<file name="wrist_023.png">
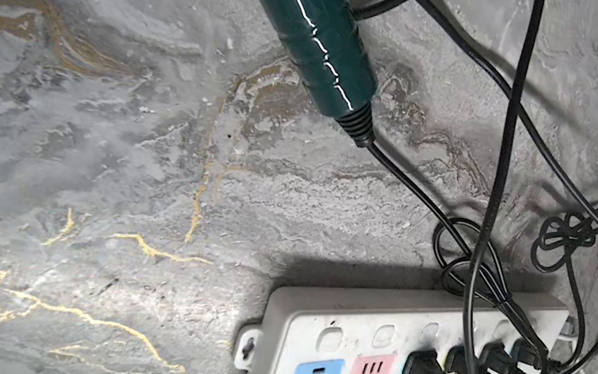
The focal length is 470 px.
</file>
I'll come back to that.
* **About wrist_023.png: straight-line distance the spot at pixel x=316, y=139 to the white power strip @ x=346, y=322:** 10.0 centimeters
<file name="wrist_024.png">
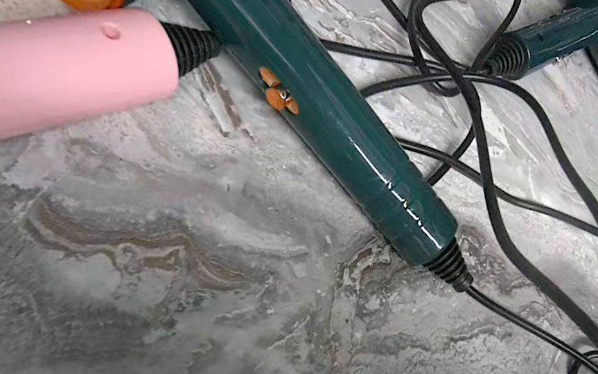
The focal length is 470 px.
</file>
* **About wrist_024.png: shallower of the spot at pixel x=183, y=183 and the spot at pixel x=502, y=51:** the spot at pixel x=183, y=183
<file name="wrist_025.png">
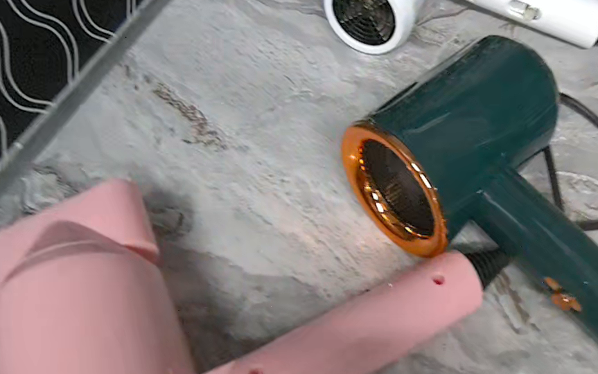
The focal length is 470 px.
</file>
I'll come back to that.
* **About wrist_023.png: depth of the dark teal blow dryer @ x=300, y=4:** 19.9 centimeters
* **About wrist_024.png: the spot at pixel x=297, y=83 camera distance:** 21.8 centimeters
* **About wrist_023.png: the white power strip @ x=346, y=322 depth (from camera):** 27.2 centimeters
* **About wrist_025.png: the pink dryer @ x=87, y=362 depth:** 18.8 centimeters
